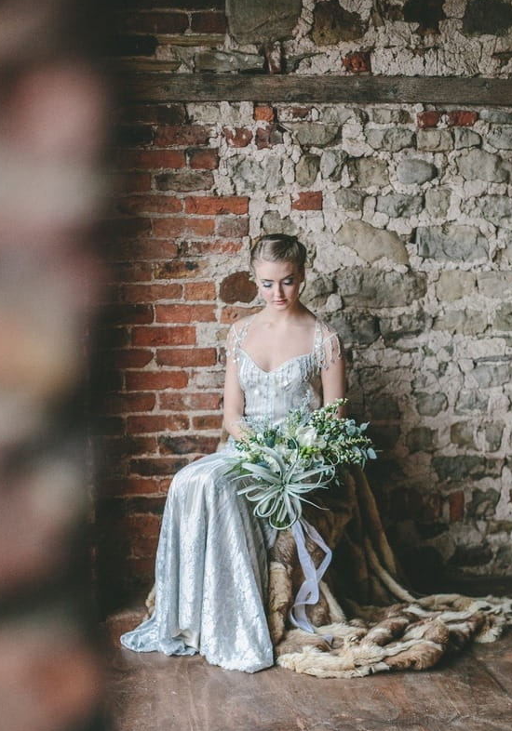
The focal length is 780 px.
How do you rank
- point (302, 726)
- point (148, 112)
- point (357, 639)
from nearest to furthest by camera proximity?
1. point (302, 726)
2. point (357, 639)
3. point (148, 112)

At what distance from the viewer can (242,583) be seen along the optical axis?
2.78 m

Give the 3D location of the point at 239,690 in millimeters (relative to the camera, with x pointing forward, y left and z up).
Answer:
(2529, 53, -1053)

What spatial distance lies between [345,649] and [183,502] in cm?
77

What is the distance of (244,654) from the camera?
2.71 m

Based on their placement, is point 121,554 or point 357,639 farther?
point 121,554

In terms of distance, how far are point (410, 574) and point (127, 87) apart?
139 inches

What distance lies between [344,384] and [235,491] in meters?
0.66

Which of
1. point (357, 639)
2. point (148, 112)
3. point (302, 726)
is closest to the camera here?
point (302, 726)

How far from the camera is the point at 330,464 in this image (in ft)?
9.74

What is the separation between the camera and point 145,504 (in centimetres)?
342

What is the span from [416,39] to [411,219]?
2.43 ft

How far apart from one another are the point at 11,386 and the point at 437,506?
3.49 metres

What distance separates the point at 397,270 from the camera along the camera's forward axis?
344 centimetres

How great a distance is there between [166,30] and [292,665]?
8.27 feet

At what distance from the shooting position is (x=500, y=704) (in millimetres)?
2413

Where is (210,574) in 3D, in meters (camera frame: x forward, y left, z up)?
(2.80, 0.16, -0.75)

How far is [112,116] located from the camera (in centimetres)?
23

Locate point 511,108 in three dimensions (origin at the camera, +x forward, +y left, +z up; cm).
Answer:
(340, -110, 111)

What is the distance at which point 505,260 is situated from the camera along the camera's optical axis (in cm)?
348

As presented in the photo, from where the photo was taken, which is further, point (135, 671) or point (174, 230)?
point (174, 230)

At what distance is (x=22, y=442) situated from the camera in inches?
8.5

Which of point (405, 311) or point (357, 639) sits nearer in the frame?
point (357, 639)
